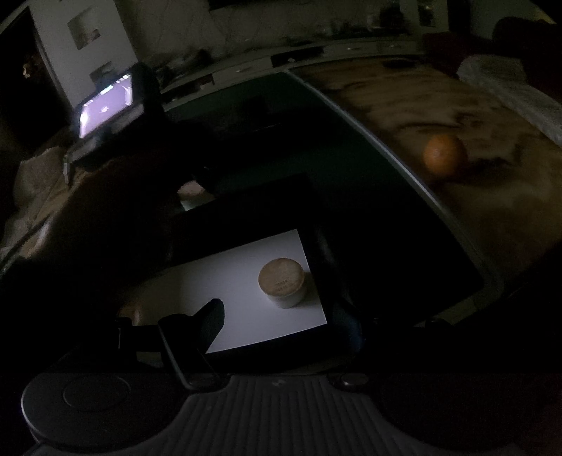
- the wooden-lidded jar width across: 4 cm.
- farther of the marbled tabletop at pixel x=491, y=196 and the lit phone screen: The marbled tabletop.
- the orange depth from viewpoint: 27 cm.
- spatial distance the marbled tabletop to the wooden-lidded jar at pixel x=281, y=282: 30 cm.
